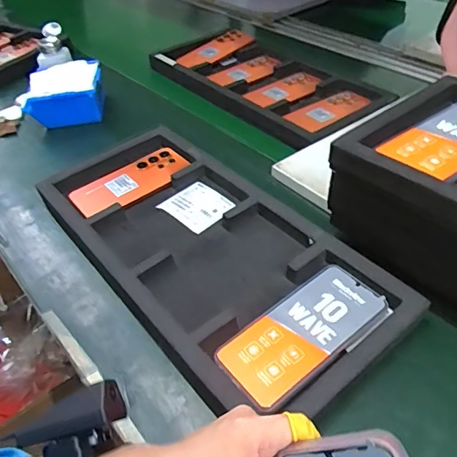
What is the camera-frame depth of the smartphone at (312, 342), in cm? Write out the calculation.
Edge pixels: (237, 385), (367, 286)
True size parallel to the image plane: about 16.1 cm
Size in the image = sqrt((367 - 237)^2 + (385 - 286)^2) = 163 px
Focal length: about 450 px
Depth = focal length * true size / size in the image = 450 * 16.1 / 163 = 44.4 cm
